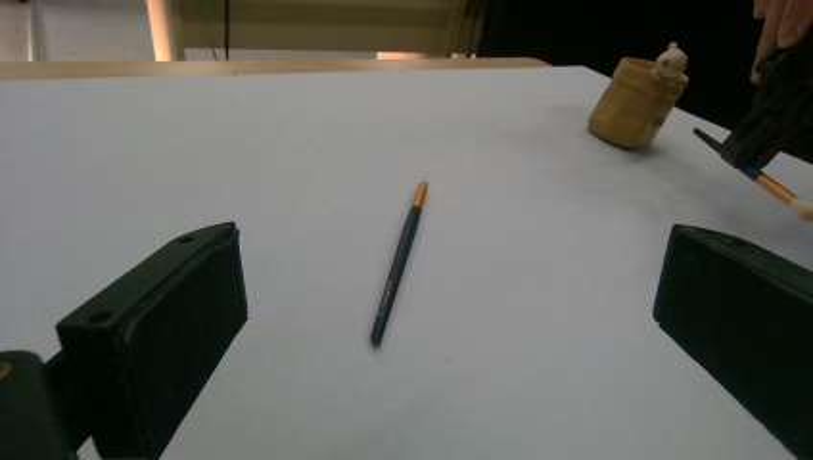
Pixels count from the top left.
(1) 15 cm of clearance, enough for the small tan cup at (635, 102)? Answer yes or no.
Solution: yes
